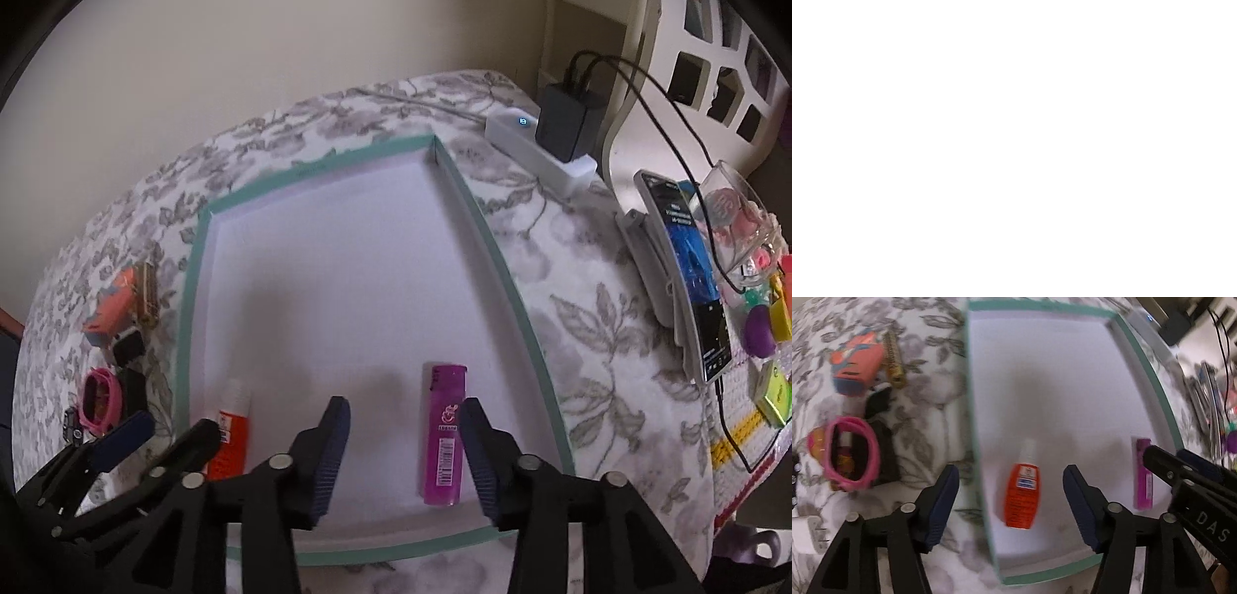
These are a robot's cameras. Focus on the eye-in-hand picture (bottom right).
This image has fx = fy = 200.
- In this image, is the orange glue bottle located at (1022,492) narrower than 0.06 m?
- Yes.
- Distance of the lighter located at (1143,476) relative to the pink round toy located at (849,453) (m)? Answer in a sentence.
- The distance is about 0.282 m.
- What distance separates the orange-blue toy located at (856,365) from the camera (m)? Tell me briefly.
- 0.138 m, roughly.
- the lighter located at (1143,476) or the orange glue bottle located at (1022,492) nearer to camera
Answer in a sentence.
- That's the orange glue bottle.
